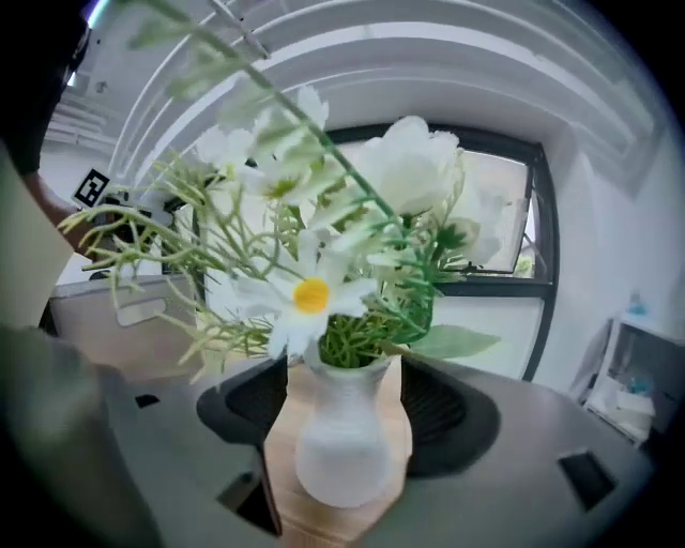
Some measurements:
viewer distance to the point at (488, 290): 25.3 in
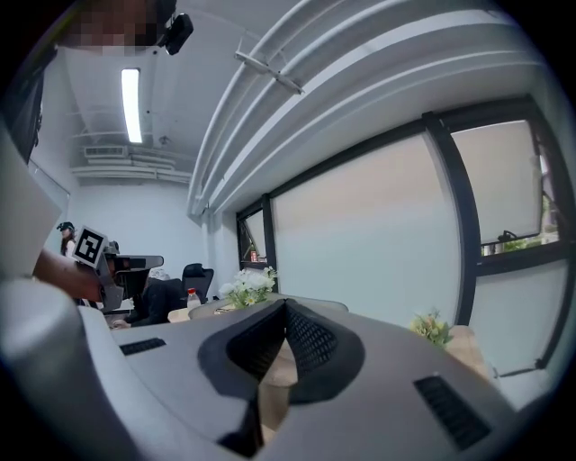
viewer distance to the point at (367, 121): 22.7 in
